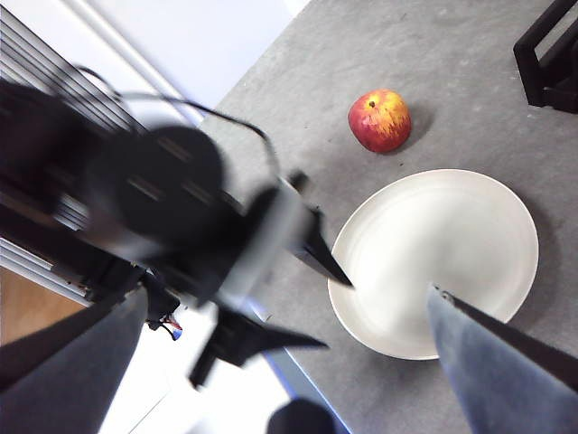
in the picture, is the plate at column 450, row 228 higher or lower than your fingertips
higher
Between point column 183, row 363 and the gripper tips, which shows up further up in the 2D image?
the gripper tips
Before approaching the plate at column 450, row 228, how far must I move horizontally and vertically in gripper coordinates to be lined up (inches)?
right by 6.2 and down by 3.5
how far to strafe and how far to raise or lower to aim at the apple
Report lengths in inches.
right by 3.9 and up by 0.1
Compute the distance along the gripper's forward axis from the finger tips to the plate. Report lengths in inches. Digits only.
10.4
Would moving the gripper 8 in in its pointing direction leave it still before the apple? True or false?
true
